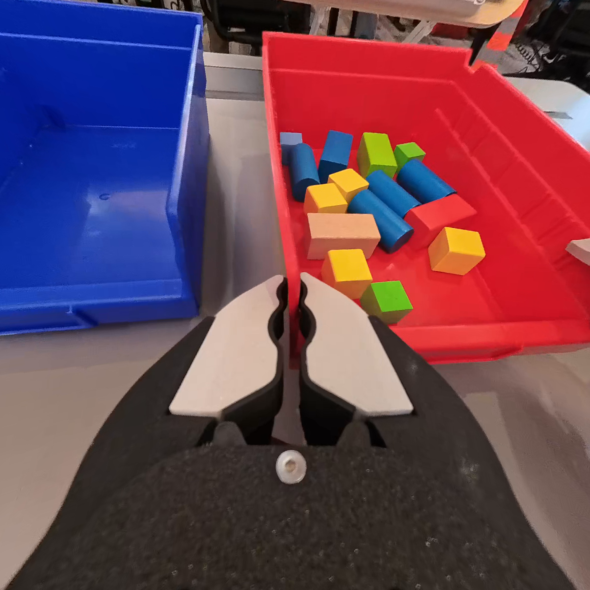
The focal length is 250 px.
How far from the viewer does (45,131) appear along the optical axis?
286 mm

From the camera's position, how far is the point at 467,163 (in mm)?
246

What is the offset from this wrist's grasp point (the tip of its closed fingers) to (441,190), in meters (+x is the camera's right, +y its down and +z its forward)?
(0.146, -0.094, 0.103)

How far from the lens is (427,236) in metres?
0.22

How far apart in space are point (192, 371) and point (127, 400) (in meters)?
0.02

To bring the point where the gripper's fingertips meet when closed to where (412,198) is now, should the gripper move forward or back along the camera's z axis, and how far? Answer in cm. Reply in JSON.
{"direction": "forward", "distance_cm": 9.6}

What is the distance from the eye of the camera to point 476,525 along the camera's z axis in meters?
0.04

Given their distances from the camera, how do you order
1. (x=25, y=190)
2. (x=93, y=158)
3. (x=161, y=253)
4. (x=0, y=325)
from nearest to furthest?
(x=0, y=325) < (x=161, y=253) < (x=25, y=190) < (x=93, y=158)

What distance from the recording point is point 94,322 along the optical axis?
5.99 inches

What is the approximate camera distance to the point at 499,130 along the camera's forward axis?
22.0 centimetres

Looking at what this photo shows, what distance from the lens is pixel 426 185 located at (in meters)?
0.26

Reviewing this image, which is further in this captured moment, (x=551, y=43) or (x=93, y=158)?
(x=551, y=43)

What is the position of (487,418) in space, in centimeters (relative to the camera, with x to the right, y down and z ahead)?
(13.4, 8.6, 17.2)

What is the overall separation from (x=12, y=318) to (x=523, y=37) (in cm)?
516.5

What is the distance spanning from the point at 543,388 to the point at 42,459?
332mm

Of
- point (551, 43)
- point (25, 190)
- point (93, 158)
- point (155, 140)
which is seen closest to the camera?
point (25, 190)

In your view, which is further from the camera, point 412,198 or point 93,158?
point 93,158

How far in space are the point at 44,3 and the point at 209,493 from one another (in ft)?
1.33

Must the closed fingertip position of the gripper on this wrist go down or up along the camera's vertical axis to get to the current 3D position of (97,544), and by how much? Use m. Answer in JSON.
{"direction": "down", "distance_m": 0.050}

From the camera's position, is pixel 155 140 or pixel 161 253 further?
pixel 155 140

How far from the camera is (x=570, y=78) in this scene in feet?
7.10

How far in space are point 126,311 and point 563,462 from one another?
0.29 m

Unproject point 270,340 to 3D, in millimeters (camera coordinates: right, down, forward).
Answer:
(-8, 15, 84)

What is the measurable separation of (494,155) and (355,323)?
0.24 meters

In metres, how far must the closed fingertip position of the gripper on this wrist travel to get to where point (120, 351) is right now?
0.13

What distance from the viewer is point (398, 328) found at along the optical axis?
5.48 inches

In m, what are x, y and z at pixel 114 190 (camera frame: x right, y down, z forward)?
(-0.182, -0.105, 0.249)
